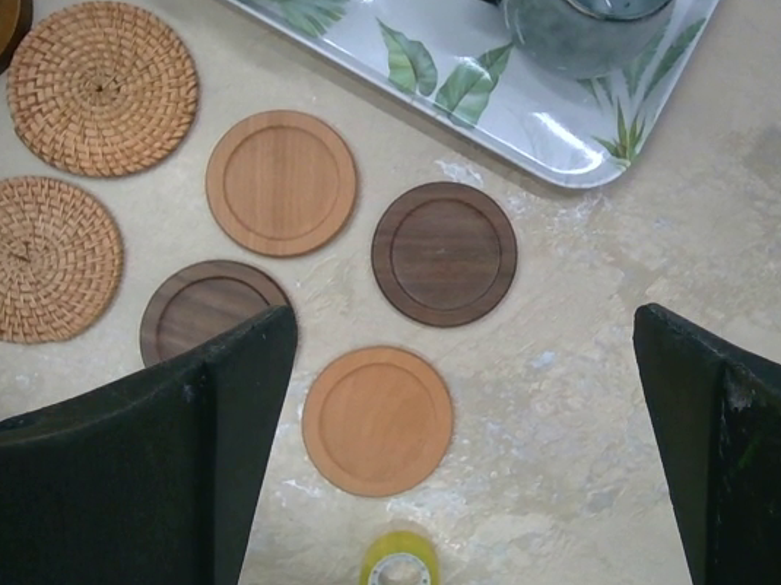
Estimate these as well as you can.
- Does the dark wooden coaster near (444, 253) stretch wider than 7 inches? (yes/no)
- no
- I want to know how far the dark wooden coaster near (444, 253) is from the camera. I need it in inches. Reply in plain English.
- Depth: 14.0 inches.
